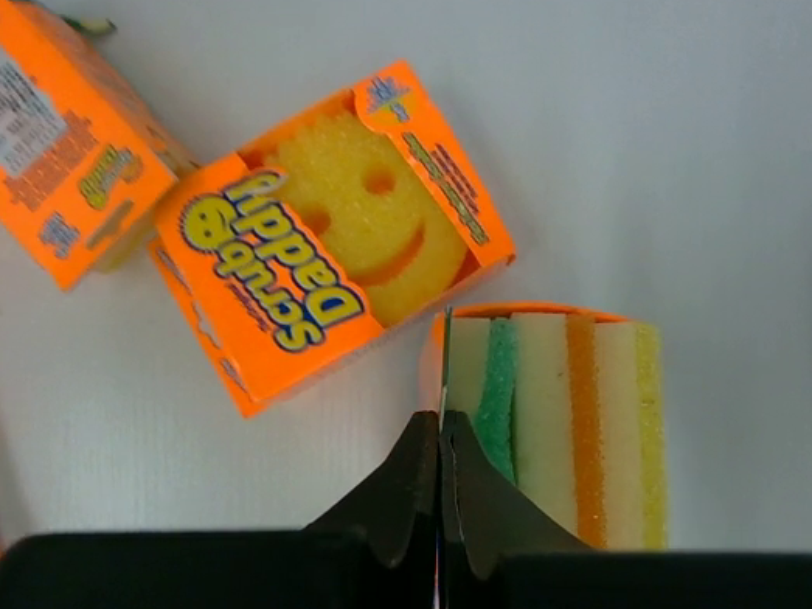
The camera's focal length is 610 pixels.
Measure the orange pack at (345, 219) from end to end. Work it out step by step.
Actual size ≈ 15.6 cm
Edges: (186, 314), (464, 150)
Apparent size = √((464 − 186)² + (314 − 150)²) = 323 px
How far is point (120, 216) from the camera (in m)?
0.25
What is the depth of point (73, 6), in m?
0.31
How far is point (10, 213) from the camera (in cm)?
25.5
